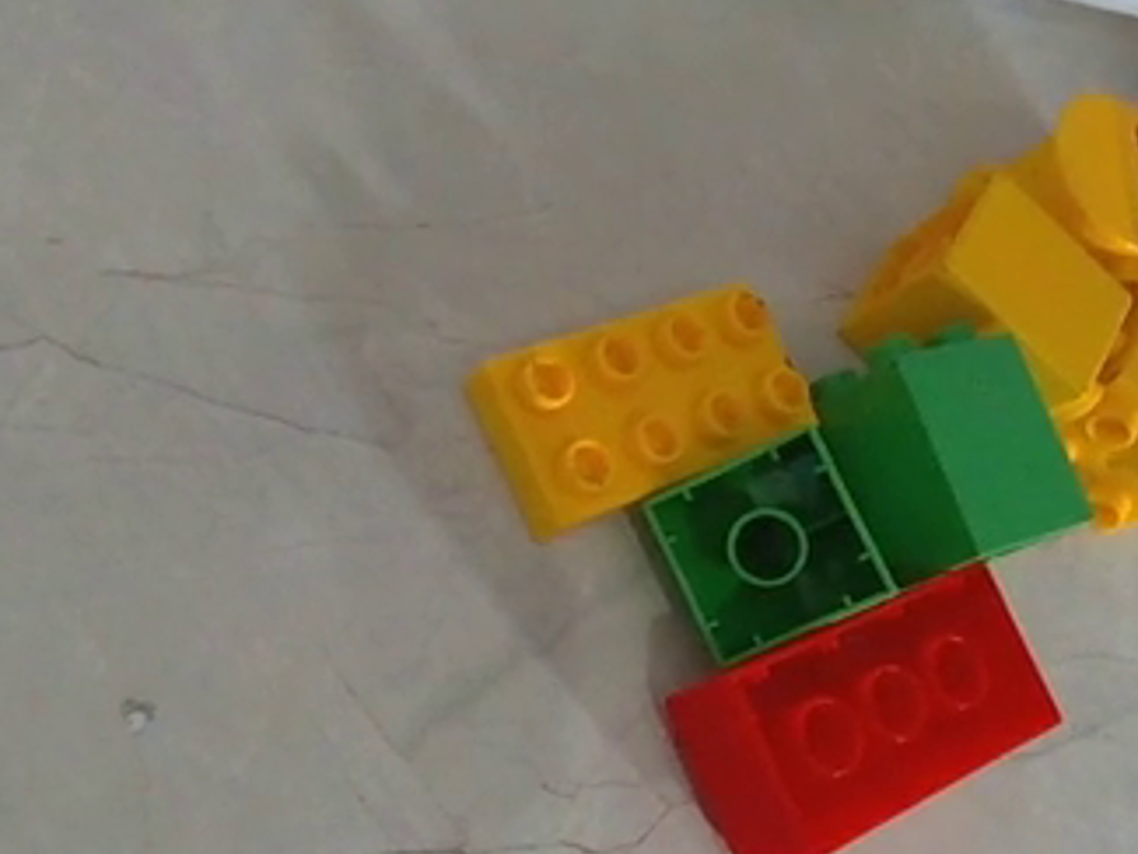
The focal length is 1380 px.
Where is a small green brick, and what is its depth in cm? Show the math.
Location: (761, 540)
Opposite edges: (681, 588), (854, 509)
Size in pixels = √((854 - 681)² + (588 - 509)²) = 190 px
True size ≈ 3.2 cm
Distance = focal length × true size / size in pixels = 1380 × 3.2 / 190 = 23.2 cm
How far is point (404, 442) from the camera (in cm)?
23.4
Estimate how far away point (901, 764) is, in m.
0.225
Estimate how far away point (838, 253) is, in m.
0.290
